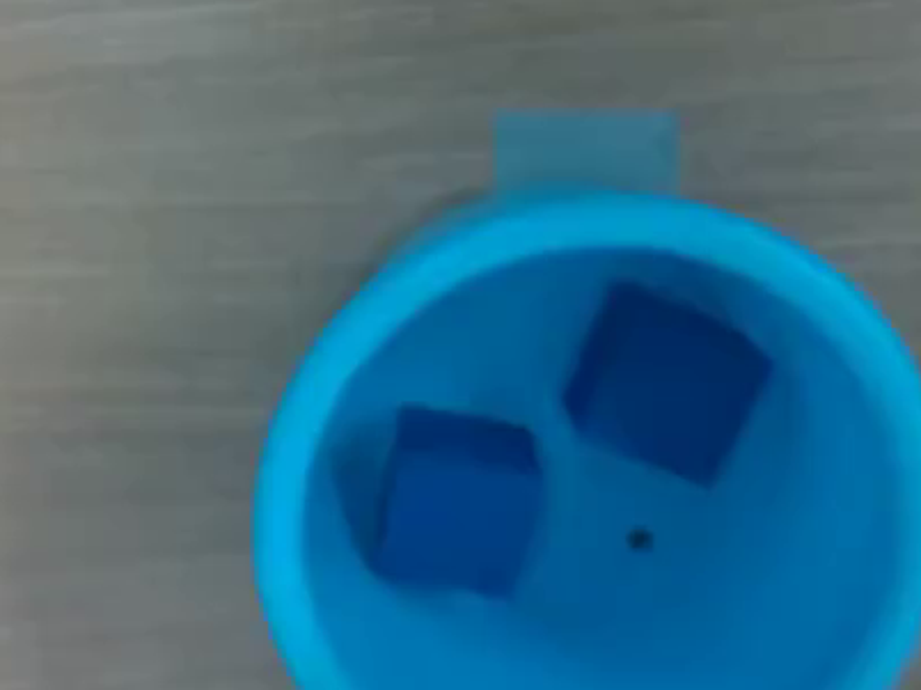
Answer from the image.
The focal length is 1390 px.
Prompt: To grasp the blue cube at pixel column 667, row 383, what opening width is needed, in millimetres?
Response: Maybe 31 mm.

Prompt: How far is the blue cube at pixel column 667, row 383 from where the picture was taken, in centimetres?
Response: Close to 24.5 cm.

